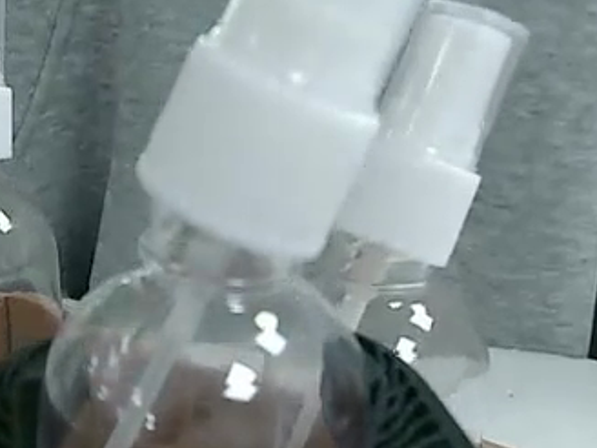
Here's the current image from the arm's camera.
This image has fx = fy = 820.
proximity winner the spot at pixel 596,144 vs the spot at pixel 75,199	The spot at pixel 596,144.
the spot at pixel 576,48 distance from the spot at pixel 75,199	19.1 cm.
the spot at pixel 506,204 distance from viewpoint	29.0 cm.
